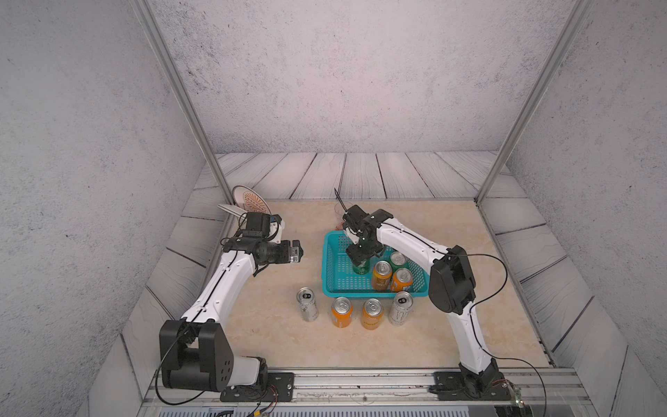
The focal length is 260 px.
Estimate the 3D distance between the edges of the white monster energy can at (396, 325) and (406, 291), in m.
0.13
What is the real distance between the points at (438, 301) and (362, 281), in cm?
41.7
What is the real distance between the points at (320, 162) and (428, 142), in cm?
44.8
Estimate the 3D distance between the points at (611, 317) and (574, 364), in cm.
20.9
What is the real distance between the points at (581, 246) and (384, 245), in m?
0.58
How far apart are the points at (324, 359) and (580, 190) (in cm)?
89.3
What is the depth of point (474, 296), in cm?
59.4
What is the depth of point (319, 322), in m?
0.87
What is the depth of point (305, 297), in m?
0.78
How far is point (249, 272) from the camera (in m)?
0.57
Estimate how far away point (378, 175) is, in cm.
116.1
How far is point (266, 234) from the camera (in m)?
0.69
